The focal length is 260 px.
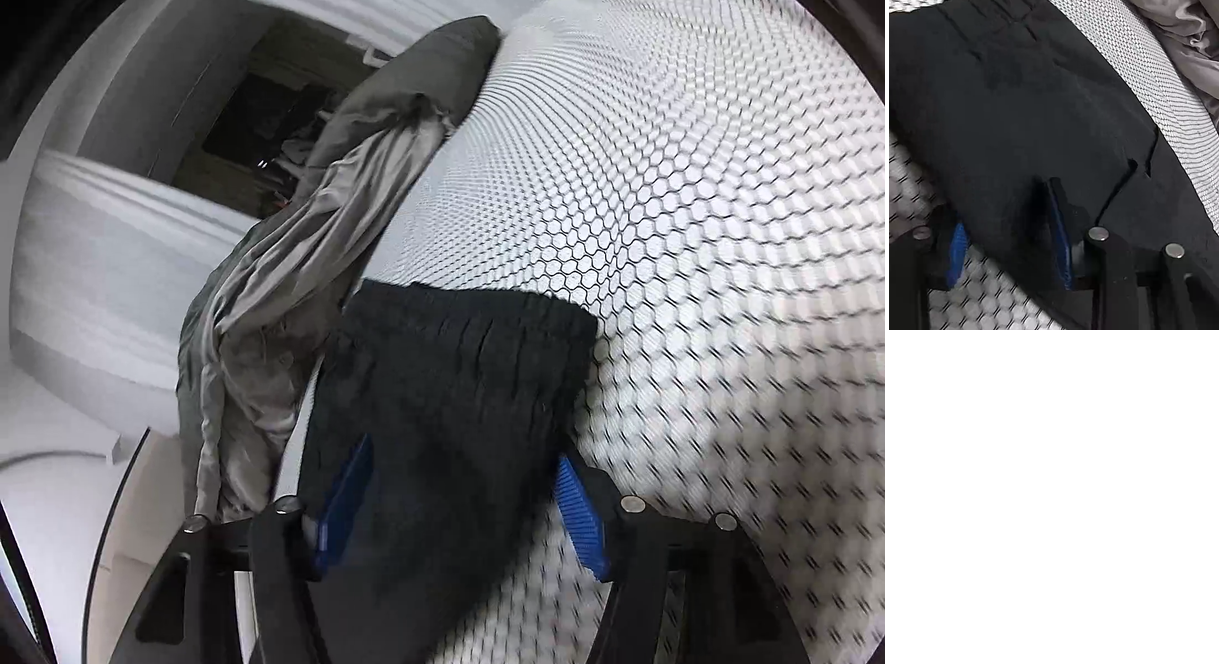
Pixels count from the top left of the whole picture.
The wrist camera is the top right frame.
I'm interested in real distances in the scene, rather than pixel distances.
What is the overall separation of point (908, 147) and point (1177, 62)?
542 mm

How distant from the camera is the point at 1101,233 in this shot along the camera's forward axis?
8.6cm

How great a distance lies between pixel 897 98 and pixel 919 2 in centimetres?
9.7

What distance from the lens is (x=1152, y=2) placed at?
1.375ft

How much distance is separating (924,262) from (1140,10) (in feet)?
1.894

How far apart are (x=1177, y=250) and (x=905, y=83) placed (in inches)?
5.74

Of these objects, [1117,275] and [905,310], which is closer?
[905,310]

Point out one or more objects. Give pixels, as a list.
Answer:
- black pants [1018, 97]

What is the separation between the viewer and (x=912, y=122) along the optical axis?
0.116m

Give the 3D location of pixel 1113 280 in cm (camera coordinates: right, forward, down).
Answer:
(1.8, 6.7, 3.3)

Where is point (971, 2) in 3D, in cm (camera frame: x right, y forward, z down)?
(-6.3, 16.7, -12.8)

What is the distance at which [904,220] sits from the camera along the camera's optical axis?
0.366 feet

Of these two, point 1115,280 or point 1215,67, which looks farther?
point 1215,67

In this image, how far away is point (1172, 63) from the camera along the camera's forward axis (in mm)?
499

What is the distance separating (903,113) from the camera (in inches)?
4.55

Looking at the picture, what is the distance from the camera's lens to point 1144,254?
0.264 feet

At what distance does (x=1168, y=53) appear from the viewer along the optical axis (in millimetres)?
490

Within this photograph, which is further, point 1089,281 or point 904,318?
point 1089,281
